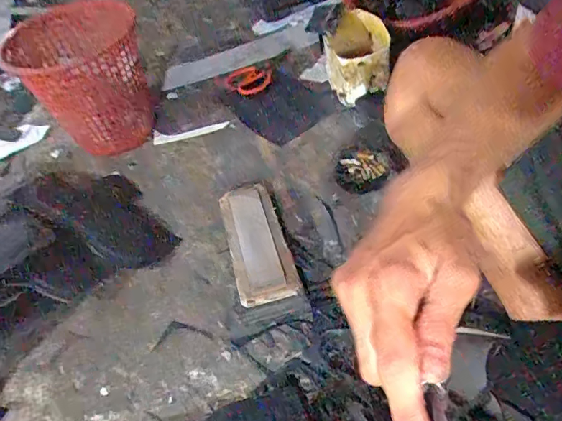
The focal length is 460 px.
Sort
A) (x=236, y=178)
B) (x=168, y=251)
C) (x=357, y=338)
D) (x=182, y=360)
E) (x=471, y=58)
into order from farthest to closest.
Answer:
(x=236, y=178) → (x=168, y=251) → (x=182, y=360) → (x=471, y=58) → (x=357, y=338)

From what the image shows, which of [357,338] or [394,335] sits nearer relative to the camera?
[394,335]

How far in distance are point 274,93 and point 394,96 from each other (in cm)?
53.2

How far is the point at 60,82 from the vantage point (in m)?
0.936

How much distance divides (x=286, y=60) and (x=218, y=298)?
575 mm

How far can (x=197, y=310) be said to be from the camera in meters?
0.706

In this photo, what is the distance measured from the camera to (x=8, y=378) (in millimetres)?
648

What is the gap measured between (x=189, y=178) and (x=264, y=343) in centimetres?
38.4

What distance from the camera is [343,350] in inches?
23.97

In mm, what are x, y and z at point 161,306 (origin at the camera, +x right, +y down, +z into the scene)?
(-184, 147, 709)

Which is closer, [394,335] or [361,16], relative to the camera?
[394,335]

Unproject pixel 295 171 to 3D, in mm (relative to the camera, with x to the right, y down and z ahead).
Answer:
(26, -72, 849)

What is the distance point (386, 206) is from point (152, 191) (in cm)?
43.9

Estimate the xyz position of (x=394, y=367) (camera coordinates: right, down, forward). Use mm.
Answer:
(57, 78, 230)

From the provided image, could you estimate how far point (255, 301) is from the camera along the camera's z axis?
63.8 centimetres

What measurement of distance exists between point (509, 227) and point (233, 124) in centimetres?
64.7

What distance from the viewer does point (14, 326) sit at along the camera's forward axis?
2.229ft

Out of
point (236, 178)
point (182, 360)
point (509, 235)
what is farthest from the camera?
point (236, 178)

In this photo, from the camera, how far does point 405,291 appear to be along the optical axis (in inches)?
9.89

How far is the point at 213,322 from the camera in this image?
2.215ft

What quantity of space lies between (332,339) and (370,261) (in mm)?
376

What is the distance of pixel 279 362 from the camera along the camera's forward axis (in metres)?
0.620

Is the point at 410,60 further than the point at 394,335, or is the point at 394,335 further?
the point at 410,60
